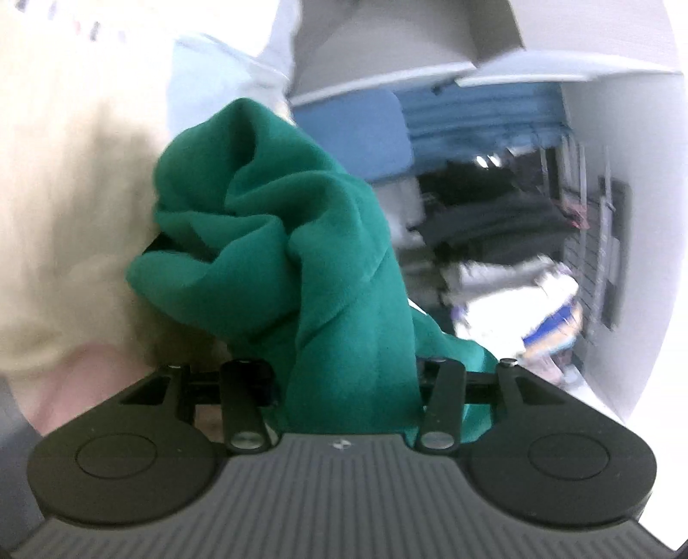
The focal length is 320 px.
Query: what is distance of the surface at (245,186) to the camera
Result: Roughly 0.119 m.
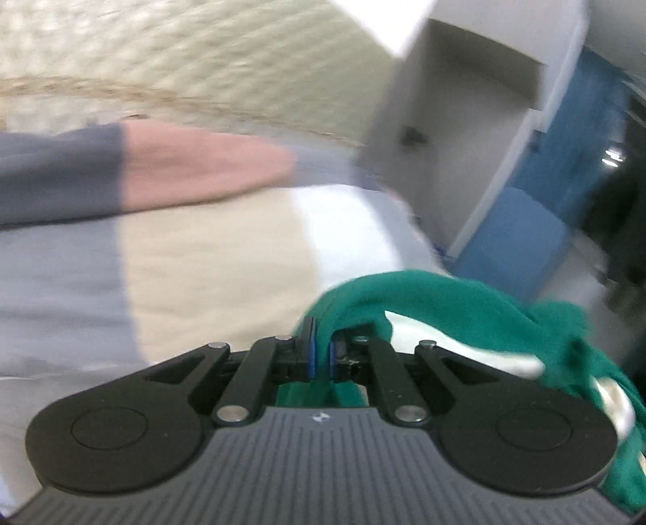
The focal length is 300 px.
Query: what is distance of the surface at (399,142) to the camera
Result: Roughly 1.251 m.
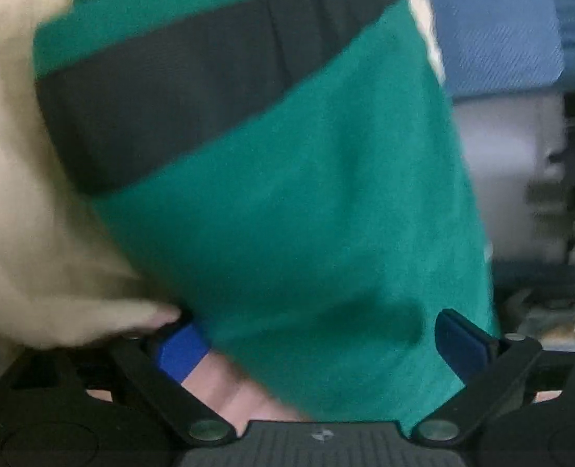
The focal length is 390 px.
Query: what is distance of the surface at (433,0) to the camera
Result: Roughly 1.100 m.
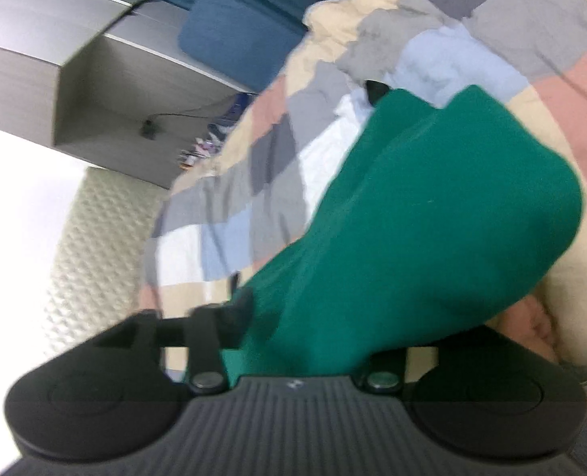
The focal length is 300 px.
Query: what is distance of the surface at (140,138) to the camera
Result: Roughly 1.488 m.
